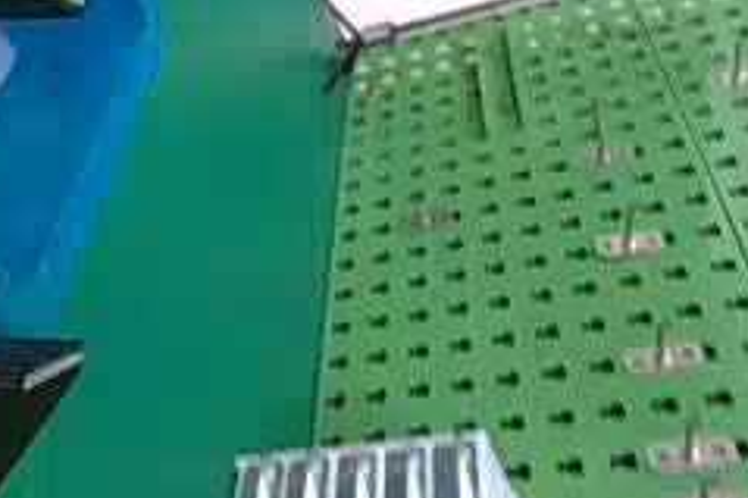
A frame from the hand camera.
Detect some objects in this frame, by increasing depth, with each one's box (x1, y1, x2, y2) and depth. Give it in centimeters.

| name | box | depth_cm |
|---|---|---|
| metal pegboard hook | [645, 417, 742, 473] | 62.1 |
| metal pegboard hook | [623, 319, 707, 373] | 69.1 |
| metal pegboard hook | [595, 204, 667, 260] | 79.5 |
| metal pegboard hook | [579, 100, 635, 169] | 90.3 |

